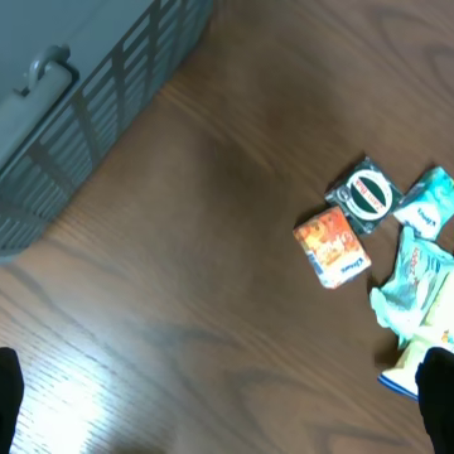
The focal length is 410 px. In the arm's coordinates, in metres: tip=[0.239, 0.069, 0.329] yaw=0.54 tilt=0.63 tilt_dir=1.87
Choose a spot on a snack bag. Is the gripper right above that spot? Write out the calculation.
Snack bag: at (402, 300)
Where the gripper would land: (158, 307)
Error right in the picture ≈ 0.258 m
Error up in the picture ≈ 0.008 m
Picture right, in the arm's axes = (cos(yaw), sin(yaw)) = (cos(0.54), sin(0.54)) = (0.858, 0.514)
Picture up, in the arm's axes = (-sin(yaw), cos(yaw)) = (-0.514, 0.858)
Move = error right × picture right + error up × picture up = 0.258 × (0.858, 0.514) + 0.008 × (-0.514, 0.858) = (0.217, 0.139) m
Goal = tip + move = (0.239, 0.069) + (0.217, 0.139) = (0.456, 0.208) m
Distance to move = √(0.217² + 0.139²) = 0.258 m
Lined up (within 0.02 m)? 0.258 ≥ 0.02, so no
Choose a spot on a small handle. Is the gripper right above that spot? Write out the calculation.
Small handle: at (57, 52)
Where the gripper would land: (158, 307)
Error right in the picture ≈ -0.053 m
Error up in the picture ≈ 0.110 m
Picture right, in the arm's axes = (cos(yaw), sin(yaw)) = (cos(0.54), sin(0.54)) = (0.858, 0.514)
Picture up, in the arm's axes = (-sin(yaw), cos(yaw)) = (-0.514, 0.858)
Move = error right × picture right + error up × picture up = -0.053 × (0.858, 0.514) + 0.110 × (-0.514, 0.858) = (-0.102, 0.067) m
Goal = tip + move = (0.239, 0.069) + (-0.102, 0.067) = (0.137, 0.136) m
Distance to move = √((-0.102)² + 0.067²) = 0.122 m
Lined up (within 0.02 m)? 0.122 ≥ 0.02, so no
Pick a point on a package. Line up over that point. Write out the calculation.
Package: at (327, 237)
Where the gripper would land: (158, 307)
Error right in the picture ≈ 0.172 m
Error up in the picture ≈ 0.073 m
Picture right, in the arm's axes = (cos(yaw), sin(yaw)) = (cos(0.54), sin(0.54)) = (0.858, 0.514)
Picture up, in the arm's axes = (-sin(yaw), cos(yaw)) = (-0.514, 0.858)
Move = error right × picture right + error up × picture up = 0.172 × (0.858, 0.514) + 0.073 × (-0.514, 0.858) = (0.110, 0.151) m
Goal = tip + move = (0.239, 0.069) + (0.110, 0.151) = (0.349, 0.220) m
Distance to move = √(0.110² + 0.151²) = 0.187 m
Lined up before moving (within 0.02 m)? 0.187 ≥ 0.02, so no
